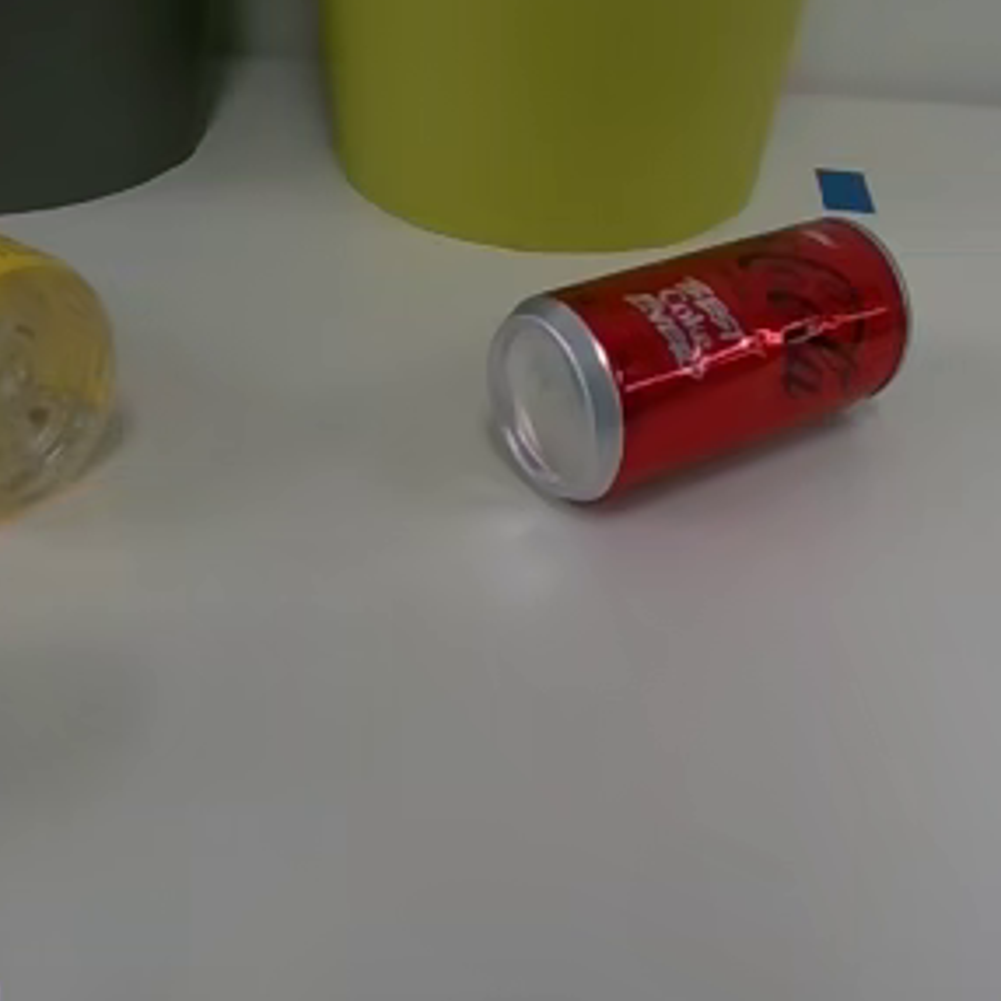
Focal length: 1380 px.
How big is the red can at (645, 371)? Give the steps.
Real span: about 11.4 cm
Edge pixels: (494, 422), (902, 286)
Apparent span = sqrt((902 - 494)^2 + (422 - 286)^2) = 430 px
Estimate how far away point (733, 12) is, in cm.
42.4
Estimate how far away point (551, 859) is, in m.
0.265
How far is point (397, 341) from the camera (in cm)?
41.2
